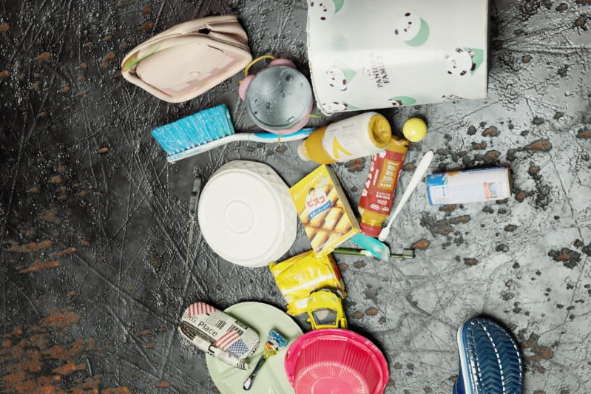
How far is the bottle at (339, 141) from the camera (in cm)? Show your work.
Opposite edges: (298, 155), (390, 126)
Actual span ≈ 16.2 cm
Span in pixels = √((390 − 298)² + (155 − 126)²) = 96 px
Focal length ≈ 680 px
Depth = focal length × actual span ÷ span in pixels = 680 × 16.2 ÷ 96 = 114.8 cm
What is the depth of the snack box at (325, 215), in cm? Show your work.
Opposite edges: (307, 174), (339, 245)
Actual span ≈ 13.7 cm
Span in pixels = √((339 − 307)² + (245 − 174)²) = 78 px
Depth = focal length × actual span ÷ span in pixels = 680 × 13.7 ÷ 78 = 119.4 cm
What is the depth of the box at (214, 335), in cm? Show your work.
Opposite edges: (182, 313), (253, 352)
Actual span ≈ 15.5 cm
Span in pixels = √((253 − 182)² + (352 − 313)²) = 81 px
Depth = focal length × actual span ÷ span in pixels = 680 × 15.5 ÷ 81 = 130.1 cm
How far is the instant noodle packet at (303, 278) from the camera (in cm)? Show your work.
Opposite edges: (278, 289), (338, 267)
Actual span ≈ 11.6 cm
Span in pixels = √((338 − 278)² + (289 − 267)²) = 64 px
Depth = focal length × actual span ÷ span in pixels = 680 × 11.6 ÷ 64 = 123.2 cm
